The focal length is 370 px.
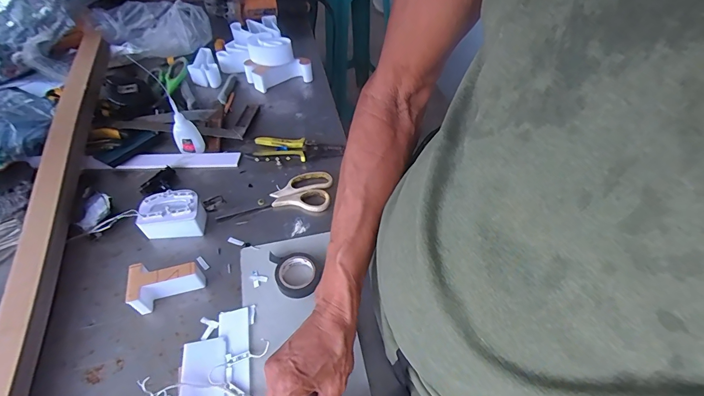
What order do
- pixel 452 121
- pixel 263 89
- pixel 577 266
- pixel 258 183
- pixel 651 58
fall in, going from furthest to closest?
pixel 263 89, pixel 258 183, pixel 452 121, pixel 577 266, pixel 651 58

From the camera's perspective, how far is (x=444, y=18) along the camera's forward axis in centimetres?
28.8

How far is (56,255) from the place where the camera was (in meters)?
0.517

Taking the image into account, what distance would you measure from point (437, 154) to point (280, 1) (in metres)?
0.871

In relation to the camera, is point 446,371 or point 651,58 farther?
point 446,371

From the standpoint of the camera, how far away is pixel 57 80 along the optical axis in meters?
0.765

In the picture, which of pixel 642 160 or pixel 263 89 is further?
pixel 263 89

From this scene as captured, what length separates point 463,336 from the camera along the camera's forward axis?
0.815 ft

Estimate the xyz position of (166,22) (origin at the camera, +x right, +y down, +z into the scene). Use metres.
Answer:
(-0.397, -0.377, 0.791)

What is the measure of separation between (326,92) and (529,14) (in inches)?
25.27

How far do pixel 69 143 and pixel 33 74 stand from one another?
294 mm

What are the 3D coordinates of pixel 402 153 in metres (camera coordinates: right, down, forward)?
(0.055, -0.048, 0.400)

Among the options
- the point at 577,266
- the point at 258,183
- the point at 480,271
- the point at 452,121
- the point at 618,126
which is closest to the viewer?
the point at 618,126

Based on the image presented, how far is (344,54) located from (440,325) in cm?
168.2

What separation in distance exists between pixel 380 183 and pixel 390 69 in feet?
0.375

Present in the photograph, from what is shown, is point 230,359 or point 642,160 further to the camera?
point 230,359

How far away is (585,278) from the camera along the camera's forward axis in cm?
21.5

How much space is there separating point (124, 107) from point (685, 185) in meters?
0.809

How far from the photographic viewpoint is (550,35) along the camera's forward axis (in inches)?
7.19

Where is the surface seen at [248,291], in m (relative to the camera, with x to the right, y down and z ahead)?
(-0.139, 0.126, 0.498)

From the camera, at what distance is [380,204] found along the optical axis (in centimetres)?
39.2

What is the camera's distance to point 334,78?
169.3 cm

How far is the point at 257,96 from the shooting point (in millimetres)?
783
